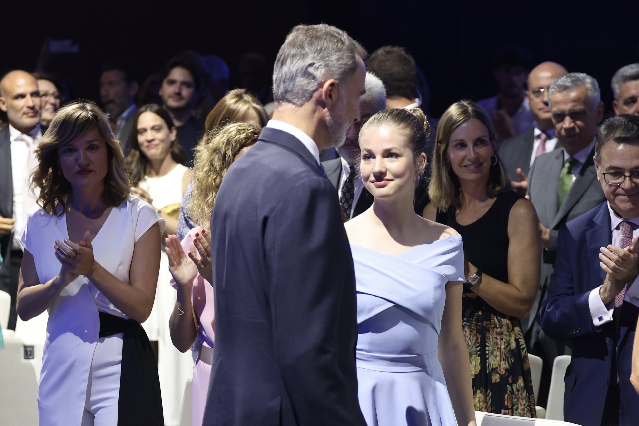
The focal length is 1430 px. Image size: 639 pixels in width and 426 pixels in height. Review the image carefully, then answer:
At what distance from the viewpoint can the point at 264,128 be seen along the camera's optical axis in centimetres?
326

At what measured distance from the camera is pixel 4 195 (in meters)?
9.40

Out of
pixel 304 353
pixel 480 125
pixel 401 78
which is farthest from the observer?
pixel 401 78

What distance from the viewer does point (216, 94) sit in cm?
1277

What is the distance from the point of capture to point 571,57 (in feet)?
38.7

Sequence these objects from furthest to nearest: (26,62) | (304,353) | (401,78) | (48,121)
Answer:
(26,62), (48,121), (401,78), (304,353)

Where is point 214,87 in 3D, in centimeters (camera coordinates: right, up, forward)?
(-95, 113, 1291)

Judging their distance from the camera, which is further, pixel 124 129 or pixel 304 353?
pixel 124 129

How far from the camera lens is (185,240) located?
5.22 meters

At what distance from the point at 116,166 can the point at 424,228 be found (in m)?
1.48

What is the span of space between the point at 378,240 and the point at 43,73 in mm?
7255

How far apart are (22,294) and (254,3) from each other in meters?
10.1

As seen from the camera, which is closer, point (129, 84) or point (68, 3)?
point (129, 84)

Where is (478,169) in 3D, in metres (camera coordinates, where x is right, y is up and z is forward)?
(0.67, 0.18, 6.06)

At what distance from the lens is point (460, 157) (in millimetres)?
6090

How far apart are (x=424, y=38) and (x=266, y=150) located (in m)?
10.0

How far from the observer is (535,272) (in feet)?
19.0

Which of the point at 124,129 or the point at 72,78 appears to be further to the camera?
the point at 72,78

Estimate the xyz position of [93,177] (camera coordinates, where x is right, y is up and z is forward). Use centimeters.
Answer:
(-83, 13, 527)

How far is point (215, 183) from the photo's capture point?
5.32m

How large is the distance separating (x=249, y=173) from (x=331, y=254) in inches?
10.9

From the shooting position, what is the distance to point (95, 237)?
5203 mm

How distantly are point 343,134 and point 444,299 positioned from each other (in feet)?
3.75
